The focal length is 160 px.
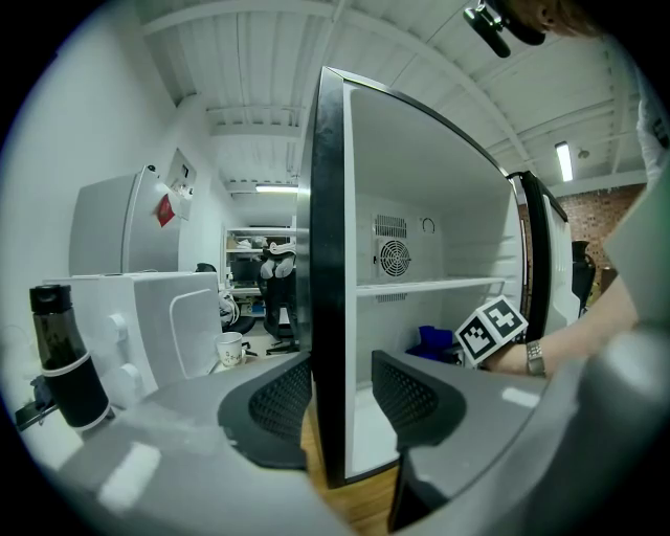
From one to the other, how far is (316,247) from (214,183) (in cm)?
312.3

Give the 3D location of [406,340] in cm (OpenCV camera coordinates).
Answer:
(16.8, 17.6, 37.0)

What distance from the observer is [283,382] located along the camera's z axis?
6.5 centimetres

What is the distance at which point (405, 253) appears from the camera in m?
0.349

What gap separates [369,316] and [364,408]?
0.181m

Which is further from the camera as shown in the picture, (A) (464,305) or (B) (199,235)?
(B) (199,235)

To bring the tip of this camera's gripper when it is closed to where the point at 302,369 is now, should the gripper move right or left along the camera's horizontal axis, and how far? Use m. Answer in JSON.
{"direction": "left", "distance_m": 0.031}

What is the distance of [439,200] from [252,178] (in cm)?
355.6

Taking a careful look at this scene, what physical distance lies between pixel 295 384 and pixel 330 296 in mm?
54

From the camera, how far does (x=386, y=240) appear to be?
0.339 meters

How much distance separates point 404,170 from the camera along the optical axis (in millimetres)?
226

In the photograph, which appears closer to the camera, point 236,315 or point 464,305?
point 464,305

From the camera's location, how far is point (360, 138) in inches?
6.28

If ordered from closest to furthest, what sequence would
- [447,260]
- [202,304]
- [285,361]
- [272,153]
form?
[285,361], [202,304], [447,260], [272,153]

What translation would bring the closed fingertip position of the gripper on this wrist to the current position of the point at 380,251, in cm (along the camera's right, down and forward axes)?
(7.6, -9.7, 22.0)

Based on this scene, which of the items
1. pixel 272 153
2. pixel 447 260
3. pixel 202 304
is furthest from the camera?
pixel 272 153

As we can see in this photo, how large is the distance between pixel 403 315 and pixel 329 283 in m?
0.335

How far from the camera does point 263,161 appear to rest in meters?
2.263

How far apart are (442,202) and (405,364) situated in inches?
15.99

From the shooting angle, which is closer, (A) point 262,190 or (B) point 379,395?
(B) point 379,395

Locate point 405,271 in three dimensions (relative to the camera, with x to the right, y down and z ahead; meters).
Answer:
(0.150, -0.001, 0.353)

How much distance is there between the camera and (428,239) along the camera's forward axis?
1.261ft

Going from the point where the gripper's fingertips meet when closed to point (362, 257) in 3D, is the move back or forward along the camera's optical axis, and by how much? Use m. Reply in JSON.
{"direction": "forward", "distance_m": 0.215}

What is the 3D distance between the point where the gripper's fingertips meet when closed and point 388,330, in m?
0.279

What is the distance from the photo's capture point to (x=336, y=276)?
9.2 cm

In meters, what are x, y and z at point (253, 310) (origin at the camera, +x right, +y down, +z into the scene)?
(-1.704, 0.747, 2.817)

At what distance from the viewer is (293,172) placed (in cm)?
261.5
